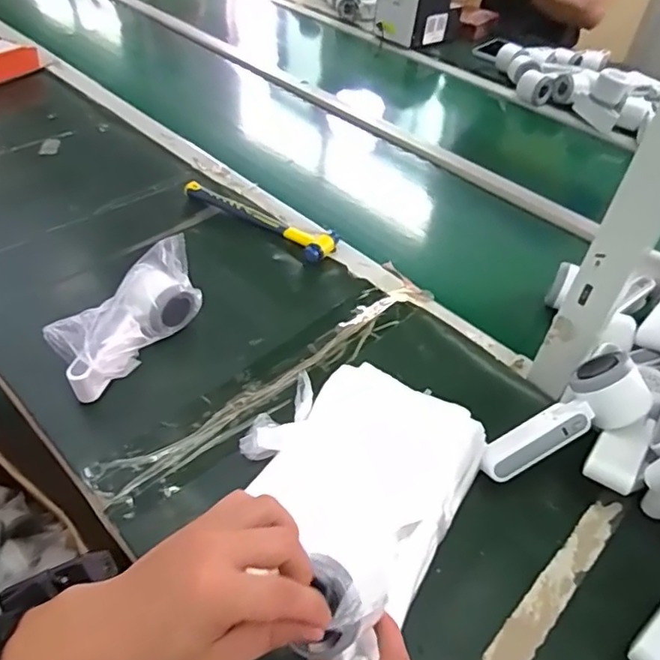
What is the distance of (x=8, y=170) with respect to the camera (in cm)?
85.8

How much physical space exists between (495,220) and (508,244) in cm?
9.3

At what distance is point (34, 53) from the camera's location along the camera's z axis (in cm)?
108.3

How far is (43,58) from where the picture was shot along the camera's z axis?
1.12 meters

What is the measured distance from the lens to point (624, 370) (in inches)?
19.93

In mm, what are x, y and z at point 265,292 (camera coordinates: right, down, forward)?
(-80, -46, 707)

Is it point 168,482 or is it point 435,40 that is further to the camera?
point 435,40

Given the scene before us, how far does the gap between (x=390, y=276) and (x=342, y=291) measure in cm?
7.3

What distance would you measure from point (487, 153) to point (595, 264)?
122.3 cm

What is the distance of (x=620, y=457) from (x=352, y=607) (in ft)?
0.99

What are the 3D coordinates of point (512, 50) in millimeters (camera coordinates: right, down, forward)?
(402, -616, 1254)

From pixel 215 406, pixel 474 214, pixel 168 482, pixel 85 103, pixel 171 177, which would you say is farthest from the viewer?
pixel 474 214

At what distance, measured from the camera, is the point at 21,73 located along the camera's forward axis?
1077mm

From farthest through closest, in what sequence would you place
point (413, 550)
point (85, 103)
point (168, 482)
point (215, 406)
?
point (85, 103)
point (215, 406)
point (168, 482)
point (413, 550)

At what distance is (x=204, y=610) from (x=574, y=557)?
1.141 feet

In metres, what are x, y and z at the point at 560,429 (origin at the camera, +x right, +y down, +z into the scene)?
(0.206, 0.089, 0.509)

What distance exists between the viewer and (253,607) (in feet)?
0.95

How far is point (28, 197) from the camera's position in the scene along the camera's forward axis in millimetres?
806

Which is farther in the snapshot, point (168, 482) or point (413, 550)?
point (168, 482)

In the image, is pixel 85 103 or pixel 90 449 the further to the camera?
pixel 85 103

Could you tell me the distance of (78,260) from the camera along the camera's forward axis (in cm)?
73.1

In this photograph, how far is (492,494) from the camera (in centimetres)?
52.7

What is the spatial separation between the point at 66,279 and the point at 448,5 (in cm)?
113.9
